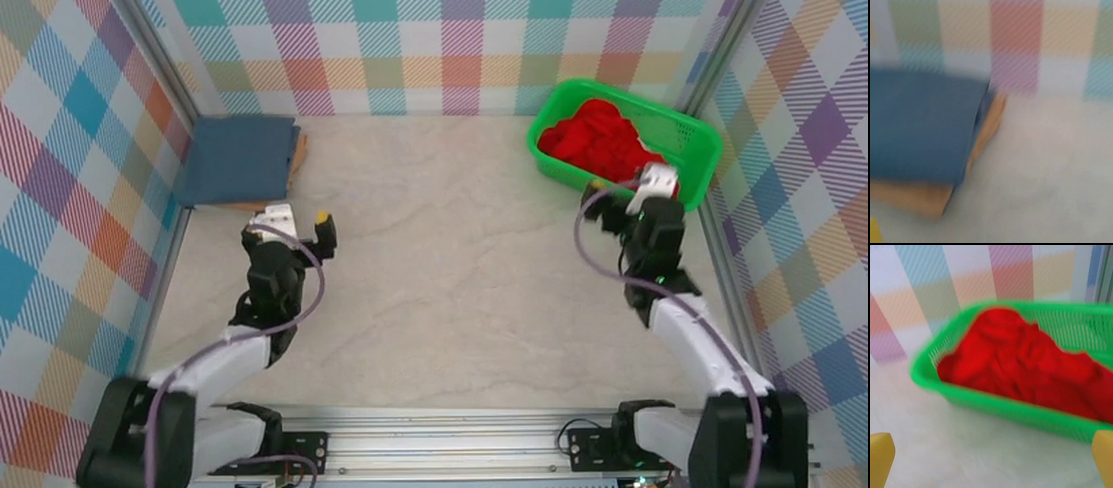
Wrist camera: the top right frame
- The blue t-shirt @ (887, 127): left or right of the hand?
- left
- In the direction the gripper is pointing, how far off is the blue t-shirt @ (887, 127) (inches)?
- ~7.9 inches
